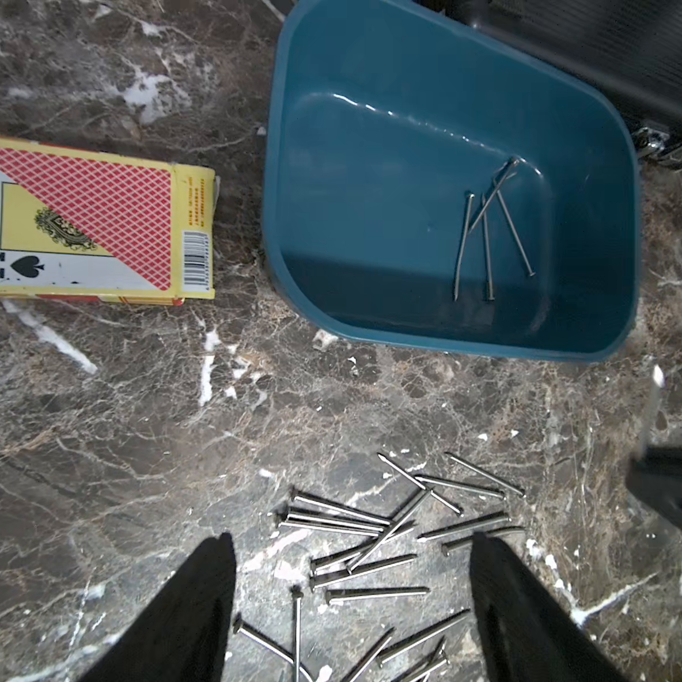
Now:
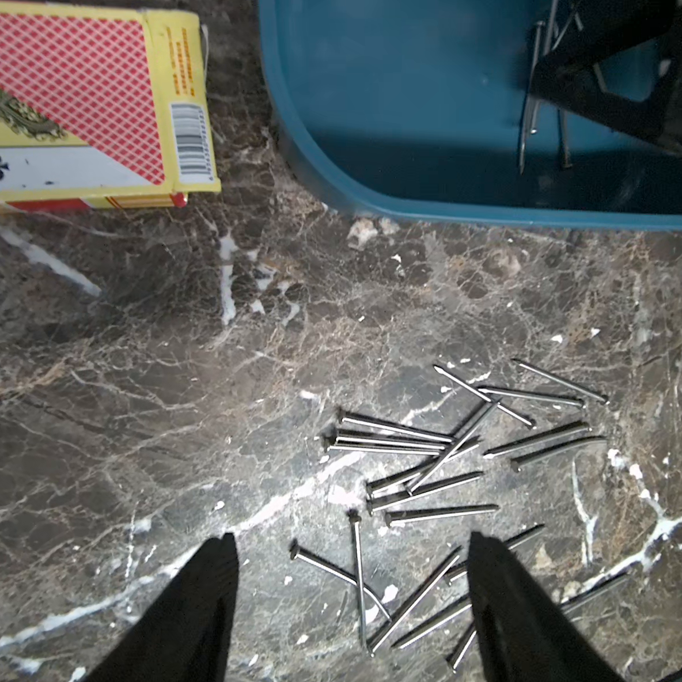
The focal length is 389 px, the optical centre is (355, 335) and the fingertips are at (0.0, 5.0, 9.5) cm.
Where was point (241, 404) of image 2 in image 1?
[205, 478]
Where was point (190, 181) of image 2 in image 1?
[190, 290]
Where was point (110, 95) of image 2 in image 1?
[136, 221]
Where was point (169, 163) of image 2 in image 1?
[175, 275]
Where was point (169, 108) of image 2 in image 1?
[181, 234]
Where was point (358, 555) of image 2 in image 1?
[297, 632]
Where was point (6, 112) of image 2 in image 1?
[50, 226]
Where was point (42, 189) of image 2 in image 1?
[68, 286]
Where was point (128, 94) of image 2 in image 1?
[150, 221]
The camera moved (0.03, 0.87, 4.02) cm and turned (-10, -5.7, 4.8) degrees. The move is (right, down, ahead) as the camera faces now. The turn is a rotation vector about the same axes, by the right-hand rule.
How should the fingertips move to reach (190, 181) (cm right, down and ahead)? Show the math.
Same point in image 1: (190, 290)
Lens distortion: small, but non-square pixels can throw off triangulation
Estimated depth ~ 15.7 cm
Right of the camera ~ -6.6 cm
Down from the camera ~ -5.8 cm
From the fingertips = (right, down, depth) - fingertips = (-6.6, -5.8, 15.7) - (0.0, 5.0, 9.5) = (-6.6, -10.8, 6.2) cm
Between the fingers? no
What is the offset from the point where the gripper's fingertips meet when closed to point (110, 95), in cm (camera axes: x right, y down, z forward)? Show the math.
Same point in image 1: (136, 221)
Lens distortion: small, but non-square pixels can throw off triangulation
Estimated depth ~ 14.8 cm
Right of the camera ~ -9.3 cm
Down from the camera ~ -8.6 cm
From the fingertips = (right, down, depth) - fingertips = (-9.3, -8.6, 14.8) - (0.0, 5.0, 9.5) = (-9.3, -13.6, 5.3) cm
Between the fingers? no
